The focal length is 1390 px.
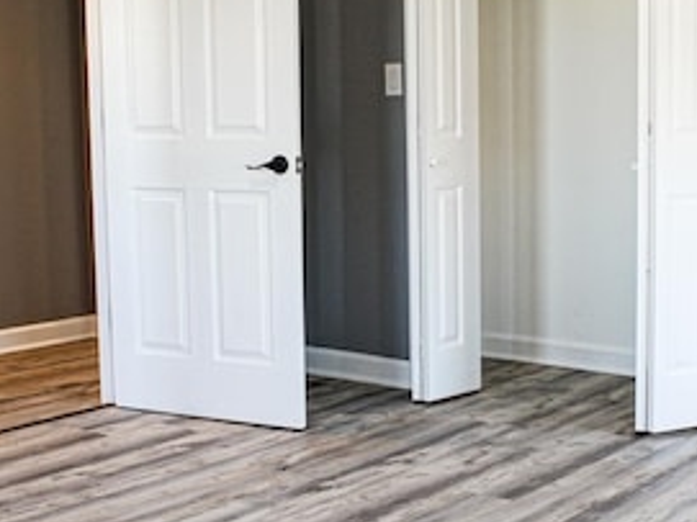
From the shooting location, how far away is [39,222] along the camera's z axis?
23.7ft

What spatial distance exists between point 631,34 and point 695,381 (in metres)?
1.78

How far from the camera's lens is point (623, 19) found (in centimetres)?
613

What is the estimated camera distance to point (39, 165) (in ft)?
23.7

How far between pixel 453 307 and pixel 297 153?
3.34 ft

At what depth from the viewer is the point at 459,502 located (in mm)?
4288

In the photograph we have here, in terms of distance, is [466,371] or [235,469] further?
[466,371]

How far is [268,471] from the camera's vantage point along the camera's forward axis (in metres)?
4.70

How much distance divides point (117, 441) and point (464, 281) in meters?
1.57

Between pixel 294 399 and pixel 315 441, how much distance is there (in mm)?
215

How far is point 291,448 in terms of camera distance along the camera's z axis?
5.00m

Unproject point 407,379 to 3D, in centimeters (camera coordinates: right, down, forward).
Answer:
(26, 52, 603)

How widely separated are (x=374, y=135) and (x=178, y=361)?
1330 mm

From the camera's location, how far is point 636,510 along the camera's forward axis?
13.6 ft

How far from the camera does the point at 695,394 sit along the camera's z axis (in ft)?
16.7

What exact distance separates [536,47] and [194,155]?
6.13 feet

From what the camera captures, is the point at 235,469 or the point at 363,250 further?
the point at 363,250

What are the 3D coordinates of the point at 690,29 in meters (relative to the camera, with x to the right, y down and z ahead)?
(1.24, -0.84, 4.98)

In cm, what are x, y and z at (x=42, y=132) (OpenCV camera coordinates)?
(-155, -65, 721)

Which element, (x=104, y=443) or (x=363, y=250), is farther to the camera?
(x=363, y=250)

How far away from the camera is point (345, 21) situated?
6.09 meters
